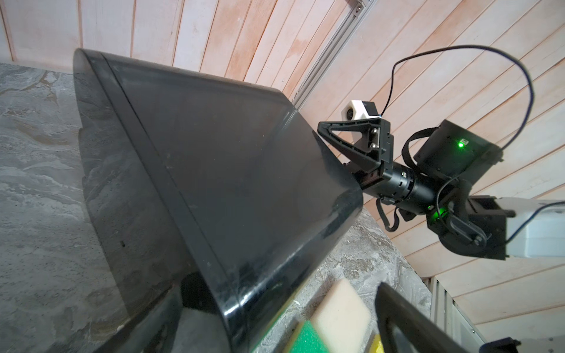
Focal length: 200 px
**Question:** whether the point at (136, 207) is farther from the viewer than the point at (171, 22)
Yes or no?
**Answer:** no

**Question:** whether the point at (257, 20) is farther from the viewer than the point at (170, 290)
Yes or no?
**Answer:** yes

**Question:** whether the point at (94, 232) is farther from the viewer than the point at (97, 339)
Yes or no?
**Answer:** yes

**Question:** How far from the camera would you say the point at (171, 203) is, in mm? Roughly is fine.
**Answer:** 93 millimeters

